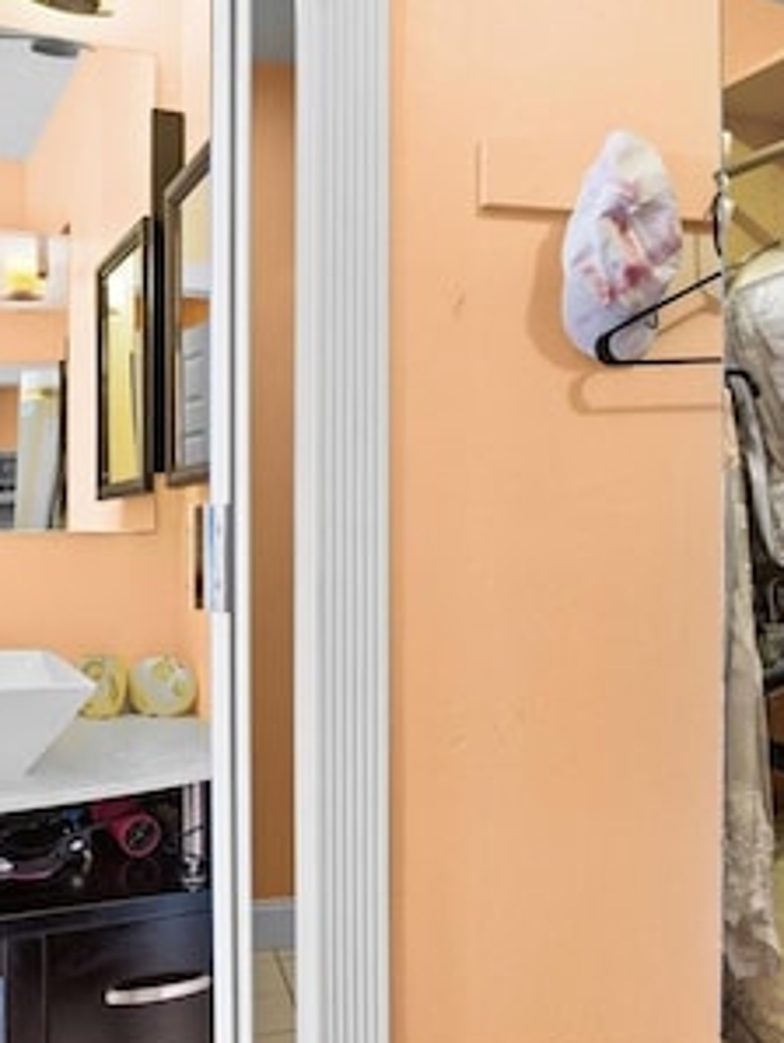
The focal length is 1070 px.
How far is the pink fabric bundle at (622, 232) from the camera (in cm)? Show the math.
Edges: (641, 136), (587, 358)
Physical size ≈ 25.0 cm
Size in the image = sqrt((641 - 587)^2 + (358 - 136)^2) = 228 px
Distance from the camera = focal length * physical size / size in the image = 1070 * 25.0 / 228 = 117.3 cm
